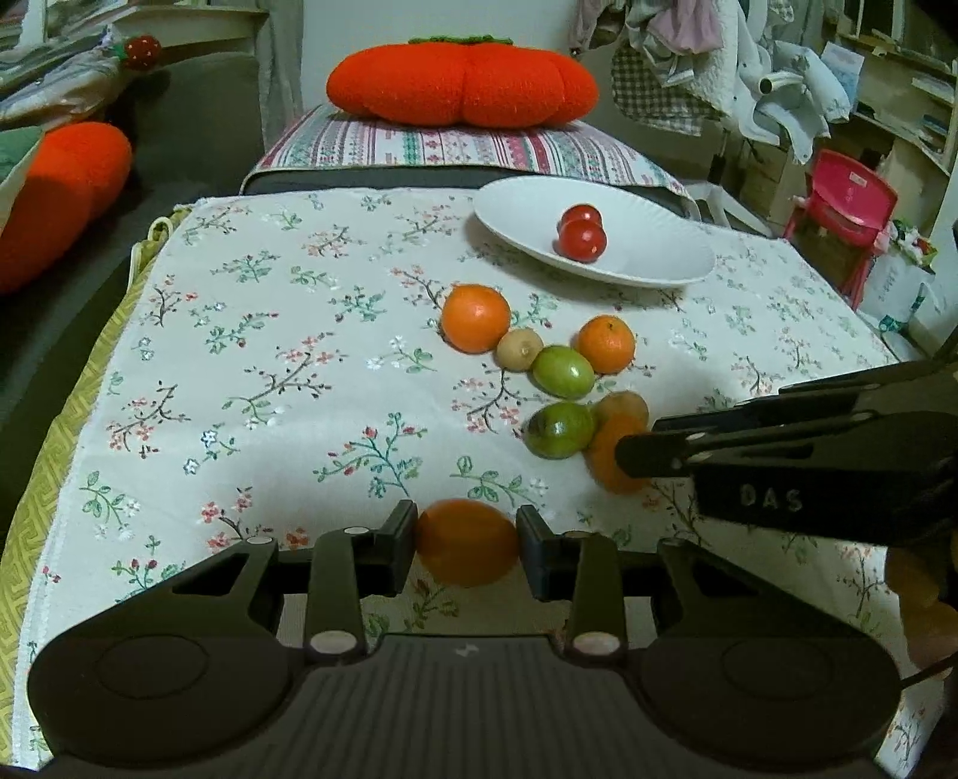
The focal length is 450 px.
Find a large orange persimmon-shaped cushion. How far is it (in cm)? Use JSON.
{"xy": [430, 82], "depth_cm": 39.7}
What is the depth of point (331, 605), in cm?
7.2
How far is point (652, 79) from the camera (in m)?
0.94
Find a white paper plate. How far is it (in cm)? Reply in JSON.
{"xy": [660, 250], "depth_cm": 36.6}
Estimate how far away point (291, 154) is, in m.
0.41
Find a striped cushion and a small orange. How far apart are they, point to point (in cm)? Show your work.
Striped cushion: at (327, 139), depth ≈ 43.2 cm
Small orange: at (477, 317), depth ≈ 25.6 cm
Gap across the image ≈ 31.0 cm
Depth gap = 43.2 − 25.6 = 17.6 cm
Straight-line distance = √(gap across the image² + depth gap²) = √(31.0² + 17.6²) = 35.6 cm
